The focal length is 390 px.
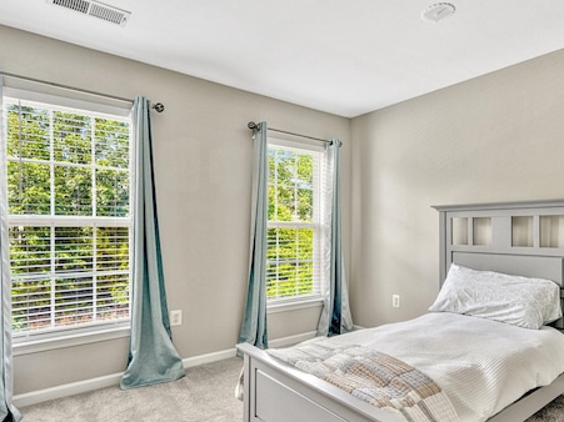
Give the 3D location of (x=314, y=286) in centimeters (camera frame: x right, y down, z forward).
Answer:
(36, 82, 424)

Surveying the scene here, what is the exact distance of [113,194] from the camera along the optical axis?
310cm

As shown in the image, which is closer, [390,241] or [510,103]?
[510,103]

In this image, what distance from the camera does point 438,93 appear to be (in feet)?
11.7

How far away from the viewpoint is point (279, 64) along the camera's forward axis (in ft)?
10.4

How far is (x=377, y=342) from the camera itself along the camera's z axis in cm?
223

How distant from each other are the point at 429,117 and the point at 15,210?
3.36 m

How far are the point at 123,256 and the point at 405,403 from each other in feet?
7.81

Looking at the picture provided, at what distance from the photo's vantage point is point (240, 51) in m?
2.97

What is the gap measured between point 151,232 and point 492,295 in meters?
2.51

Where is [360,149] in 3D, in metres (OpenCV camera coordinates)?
(0.90, -0.69, 4.41)

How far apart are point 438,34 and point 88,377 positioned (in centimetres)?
341

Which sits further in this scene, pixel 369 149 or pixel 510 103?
pixel 369 149

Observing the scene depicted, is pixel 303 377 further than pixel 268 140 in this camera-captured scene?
No

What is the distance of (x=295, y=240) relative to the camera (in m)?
4.10

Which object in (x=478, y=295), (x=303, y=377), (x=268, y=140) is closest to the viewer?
(x=303, y=377)

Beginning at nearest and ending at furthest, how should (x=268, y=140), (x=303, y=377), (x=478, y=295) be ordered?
(x=303, y=377) → (x=478, y=295) → (x=268, y=140)

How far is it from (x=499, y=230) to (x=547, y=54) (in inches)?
52.7

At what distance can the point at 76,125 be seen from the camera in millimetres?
2976

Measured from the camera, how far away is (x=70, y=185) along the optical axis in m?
2.93

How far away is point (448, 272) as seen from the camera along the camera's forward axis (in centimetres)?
324

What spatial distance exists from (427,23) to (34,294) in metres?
3.11

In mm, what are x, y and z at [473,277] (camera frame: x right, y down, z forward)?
(1460, 510, 2869)
